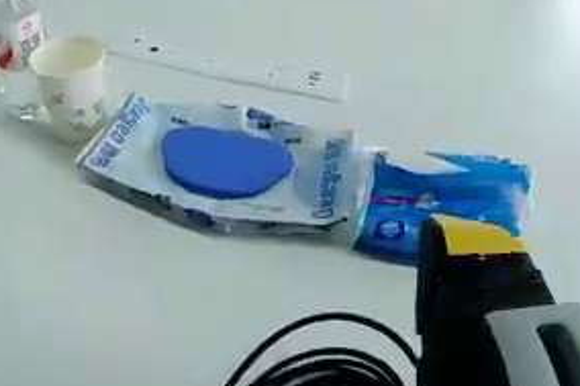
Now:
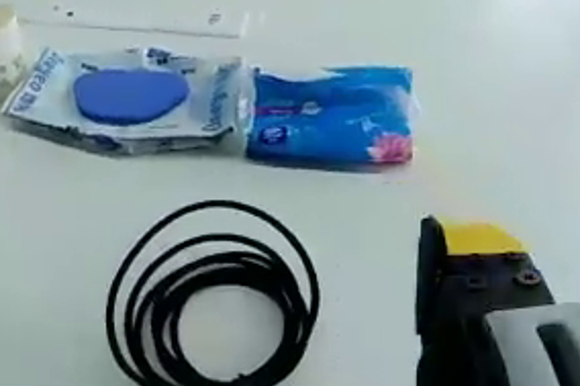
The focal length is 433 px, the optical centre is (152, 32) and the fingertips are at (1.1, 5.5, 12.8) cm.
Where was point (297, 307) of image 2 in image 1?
out of view
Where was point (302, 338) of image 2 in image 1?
out of view
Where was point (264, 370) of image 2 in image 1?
out of view
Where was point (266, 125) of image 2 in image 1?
[382, 218]
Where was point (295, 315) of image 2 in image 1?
out of view
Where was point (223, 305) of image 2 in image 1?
out of view
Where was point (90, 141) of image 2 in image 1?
[182, 214]
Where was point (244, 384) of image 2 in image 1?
out of view
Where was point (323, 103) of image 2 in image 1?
[441, 196]
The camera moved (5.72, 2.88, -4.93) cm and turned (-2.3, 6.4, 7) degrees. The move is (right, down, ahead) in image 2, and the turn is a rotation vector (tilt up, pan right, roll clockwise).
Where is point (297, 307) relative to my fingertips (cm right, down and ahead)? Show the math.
Match in image 1: out of view, so can't triangulate
Depth by eye ≈ 20.8 cm
Right of the camera ≈ 8.5 cm
Down from the camera ≈ 16.2 cm
From the fingertips = (right, down, depth) − fingertips = (8.5, 16.2, 20.8) − (1.1, 5.5, 12.8) = (7.4, 10.7, 8.0) cm
Between the fingers? no
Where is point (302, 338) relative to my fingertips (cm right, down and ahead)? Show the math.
Match in image 1: out of view, so can't triangulate
Depth by eye ≈ 18.7 cm
Right of the camera ≈ 8.4 cm
Down from the camera ≈ 17.1 cm
From the fingertips = (right, down, depth) − fingertips = (8.4, 17.1, 18.7) − (1.1, 5.5, 12.8) = (7.3, 11.6, 5.9) cm
Between the fingers? no
